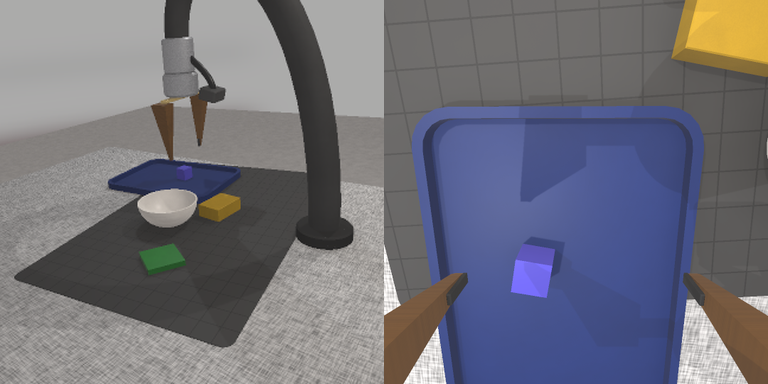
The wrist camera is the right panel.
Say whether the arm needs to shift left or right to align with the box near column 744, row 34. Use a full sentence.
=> With the gripper as reference, the box near column 744, row 34 sits to the right.
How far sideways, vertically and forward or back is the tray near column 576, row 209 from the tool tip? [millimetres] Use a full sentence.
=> To bring the fingertips to the tray near column 576, row 209, the gripper must move 1 mm right, 13 mm up and 76 mm forward.
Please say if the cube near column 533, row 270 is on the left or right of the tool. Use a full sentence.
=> The cube near column 533, row 270 is positioned to the gripper's left.
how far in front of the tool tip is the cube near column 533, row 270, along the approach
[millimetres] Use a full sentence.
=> The approach depth from the fingertips to the cube near column 533, row 270 is about 50 mm.
